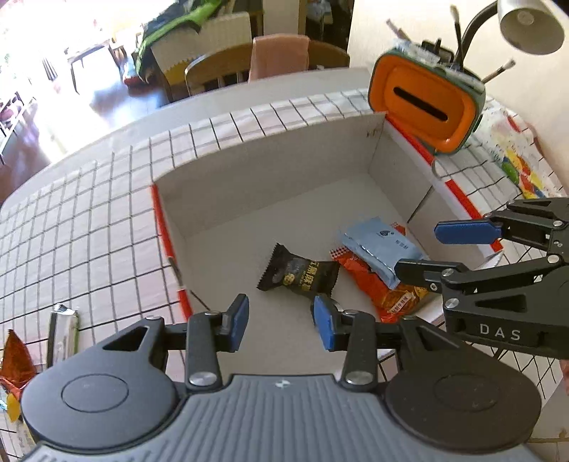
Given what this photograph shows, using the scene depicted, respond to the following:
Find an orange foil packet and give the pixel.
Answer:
(14, 359)

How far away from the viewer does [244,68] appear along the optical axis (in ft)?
1.966

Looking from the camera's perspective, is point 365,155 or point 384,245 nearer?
point 384,245

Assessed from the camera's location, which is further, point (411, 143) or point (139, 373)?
point (411, 143)

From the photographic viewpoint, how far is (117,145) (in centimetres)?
39.7

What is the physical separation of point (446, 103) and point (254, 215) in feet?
1.075

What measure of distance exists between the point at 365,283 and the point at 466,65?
30.22 inches

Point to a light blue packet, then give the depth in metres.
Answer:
(380,248), 0.251 metres

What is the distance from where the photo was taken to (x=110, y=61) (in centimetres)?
229.2

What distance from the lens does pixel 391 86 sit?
0.352 metres

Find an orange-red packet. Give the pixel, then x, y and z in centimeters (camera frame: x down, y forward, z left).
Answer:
(387,295), at (5.7, 24.1, -10.3)

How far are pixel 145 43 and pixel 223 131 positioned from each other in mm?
1430

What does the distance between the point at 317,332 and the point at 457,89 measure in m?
0.373

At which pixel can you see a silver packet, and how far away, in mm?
(64, 334), 220 mm

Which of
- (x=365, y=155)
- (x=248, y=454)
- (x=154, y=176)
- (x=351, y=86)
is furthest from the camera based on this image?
(x=351, y=86)

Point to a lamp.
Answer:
(530, 25)

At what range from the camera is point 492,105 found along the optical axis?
0.439m

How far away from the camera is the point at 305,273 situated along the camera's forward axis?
0.248 m

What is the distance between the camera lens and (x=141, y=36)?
46.08 inches

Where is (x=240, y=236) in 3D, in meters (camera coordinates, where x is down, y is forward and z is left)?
(-0.001, 0.305, 0.047)

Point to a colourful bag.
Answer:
(519, 170)

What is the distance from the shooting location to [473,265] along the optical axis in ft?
0.733

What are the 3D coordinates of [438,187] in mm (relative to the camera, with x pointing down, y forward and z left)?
(-52, 241, -164)
